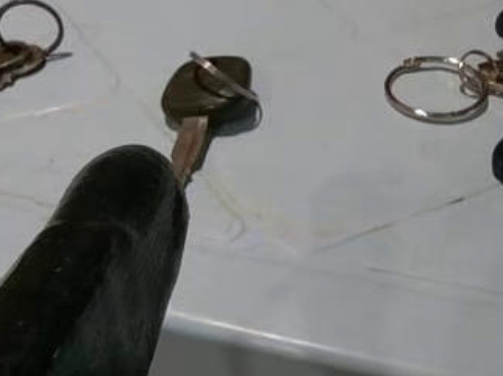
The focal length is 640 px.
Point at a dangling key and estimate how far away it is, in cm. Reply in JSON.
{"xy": [203, 103], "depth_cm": 23.2}
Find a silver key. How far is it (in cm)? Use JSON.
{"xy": [7, 56], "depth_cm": 26.2}
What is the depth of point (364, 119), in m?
0.245
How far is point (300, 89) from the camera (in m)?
0.258
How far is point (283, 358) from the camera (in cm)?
16.9
